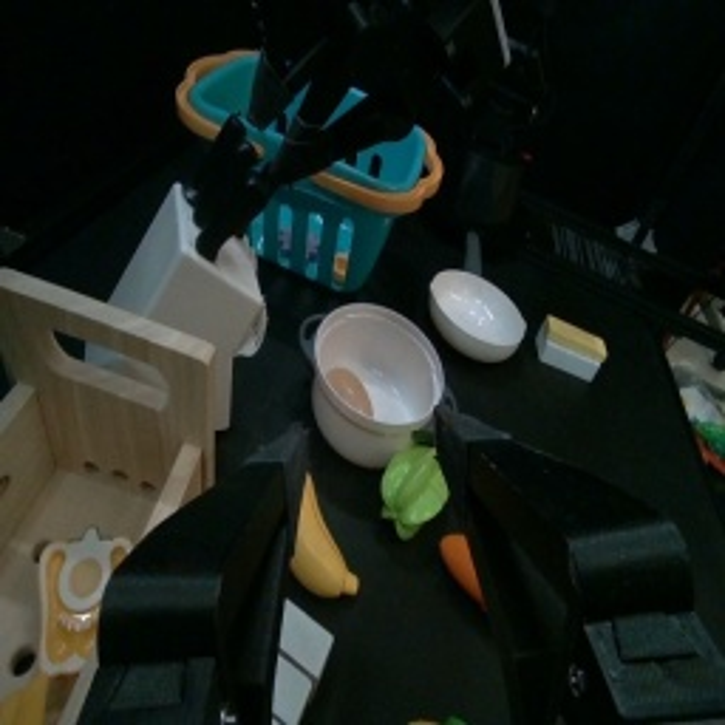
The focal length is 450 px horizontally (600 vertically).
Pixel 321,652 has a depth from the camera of 23.9 cm.
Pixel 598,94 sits 76.0 cm from the camera.
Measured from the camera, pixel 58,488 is 28.8 cm away.
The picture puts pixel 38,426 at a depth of 26.8 cm.
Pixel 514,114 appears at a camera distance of 63.8 cm.
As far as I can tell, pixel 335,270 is 47.8 cm from the camera.
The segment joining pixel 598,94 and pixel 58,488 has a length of 87.2 cm.
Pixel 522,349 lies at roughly 53.2 cm from the camera.
